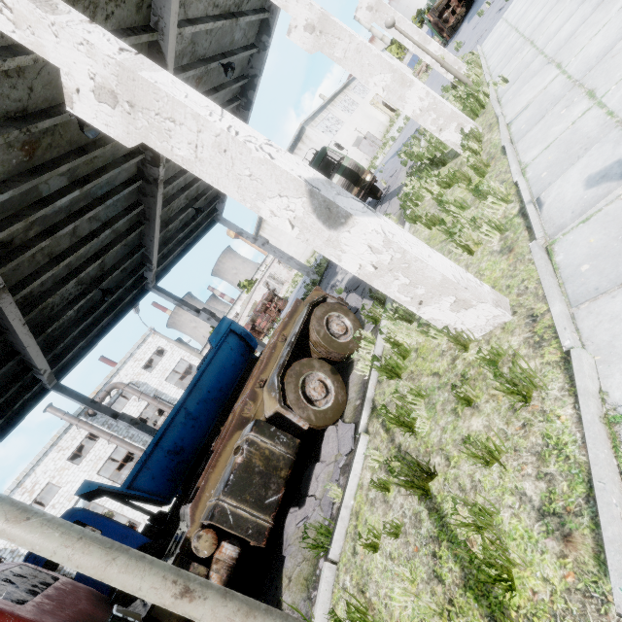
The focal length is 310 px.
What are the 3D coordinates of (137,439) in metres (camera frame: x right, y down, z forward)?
(-15.33, 11.38, 27.48)

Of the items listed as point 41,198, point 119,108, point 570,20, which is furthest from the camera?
point 41,198

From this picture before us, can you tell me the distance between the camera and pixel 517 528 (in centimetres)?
211

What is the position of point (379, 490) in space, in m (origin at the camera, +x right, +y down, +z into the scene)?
(0.77, 2.01, 3.49)

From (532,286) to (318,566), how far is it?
4136 millimetres

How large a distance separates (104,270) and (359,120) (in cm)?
3616

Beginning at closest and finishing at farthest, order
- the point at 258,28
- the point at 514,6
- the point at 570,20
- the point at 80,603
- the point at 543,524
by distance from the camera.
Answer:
the point at 543,524 → the point at 80,603 → the point at 570,20 → the point at 514,6 → the point at 258,28

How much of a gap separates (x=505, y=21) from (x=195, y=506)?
56.2 ft

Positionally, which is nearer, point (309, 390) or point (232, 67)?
point (309, 390)

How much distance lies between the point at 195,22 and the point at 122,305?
11601mm

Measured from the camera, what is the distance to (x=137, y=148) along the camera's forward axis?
10242mm

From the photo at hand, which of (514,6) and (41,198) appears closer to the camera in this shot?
(41,198)

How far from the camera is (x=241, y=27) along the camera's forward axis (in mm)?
11617

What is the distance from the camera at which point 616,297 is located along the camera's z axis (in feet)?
7.67

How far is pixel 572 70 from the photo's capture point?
4.81 metres

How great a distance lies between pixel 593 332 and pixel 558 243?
123 centimetres

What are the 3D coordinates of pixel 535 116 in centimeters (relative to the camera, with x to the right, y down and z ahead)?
(370, -322, 514)

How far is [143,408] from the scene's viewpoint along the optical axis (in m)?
28.9

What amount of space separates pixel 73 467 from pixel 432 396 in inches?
1238

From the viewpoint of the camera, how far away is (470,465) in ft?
8.19

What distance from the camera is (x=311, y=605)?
361cm

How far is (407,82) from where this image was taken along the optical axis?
6.88 meters

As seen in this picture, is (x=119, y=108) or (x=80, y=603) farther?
(x=80, y=603)
